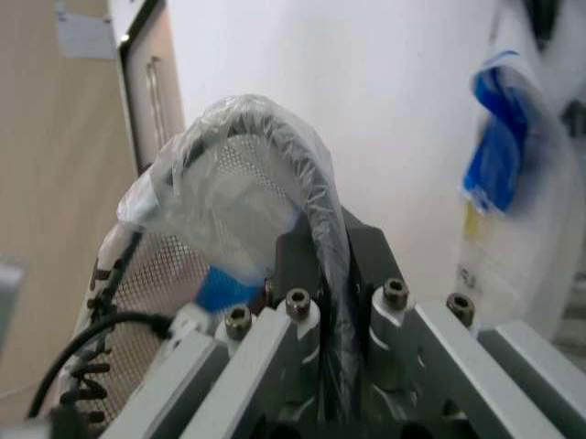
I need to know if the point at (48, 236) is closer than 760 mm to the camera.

no

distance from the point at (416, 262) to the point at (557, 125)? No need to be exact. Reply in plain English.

I'd say 237 mm.

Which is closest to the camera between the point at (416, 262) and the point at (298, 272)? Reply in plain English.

The point at (298, 272) is the nearer one.

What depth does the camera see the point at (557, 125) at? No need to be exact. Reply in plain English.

About 253 mm.

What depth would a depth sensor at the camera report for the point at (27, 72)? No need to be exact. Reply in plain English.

Roughly 1676 mm.

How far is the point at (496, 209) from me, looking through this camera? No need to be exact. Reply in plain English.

About 343 mm.

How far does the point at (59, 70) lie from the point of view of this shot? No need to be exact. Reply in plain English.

The camera is 1790 mm from the point at (59, 70).

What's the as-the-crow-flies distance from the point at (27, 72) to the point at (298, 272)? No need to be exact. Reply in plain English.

I get 2265 mm.

